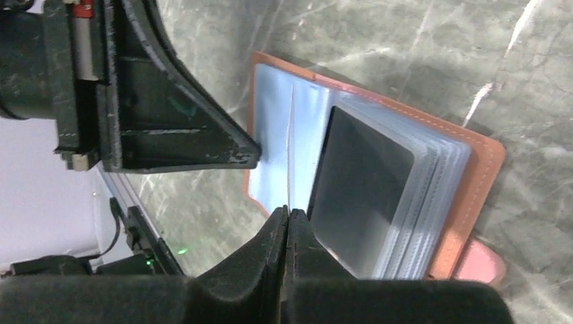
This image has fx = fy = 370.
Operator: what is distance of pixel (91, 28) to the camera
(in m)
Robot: Looks like 0.179 m.
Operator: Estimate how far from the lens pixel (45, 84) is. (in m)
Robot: Pixel (45, 84) sits about 0.189 m away.
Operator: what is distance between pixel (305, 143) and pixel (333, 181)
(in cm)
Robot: Estimated: 3.2 cm.
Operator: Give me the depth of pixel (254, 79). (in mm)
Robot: Its depth is about 232 mm.
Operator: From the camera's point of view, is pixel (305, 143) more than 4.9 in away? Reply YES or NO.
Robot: YES
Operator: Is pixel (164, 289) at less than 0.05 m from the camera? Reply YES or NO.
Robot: YES
